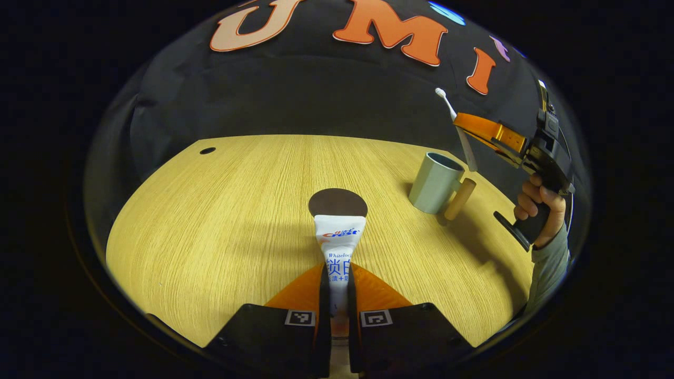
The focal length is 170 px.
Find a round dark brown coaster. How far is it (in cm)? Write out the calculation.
Position in the image: (337, 201)
Edge pixels: (308, 202), (365, 202)
Apparent size = 365 - 308 = 57 px
Real size: about 9.3 cm
Depth = focal length * real size / apparent size = 170 * 9.3 / 57 = 27.7 cm
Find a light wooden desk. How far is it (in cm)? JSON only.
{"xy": [221, 220], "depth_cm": 20.5}
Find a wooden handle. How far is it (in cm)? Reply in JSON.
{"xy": [461, 199], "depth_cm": 21.4}
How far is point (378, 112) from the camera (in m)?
0.548
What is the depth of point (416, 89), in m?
0.466
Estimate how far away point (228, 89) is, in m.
0.377
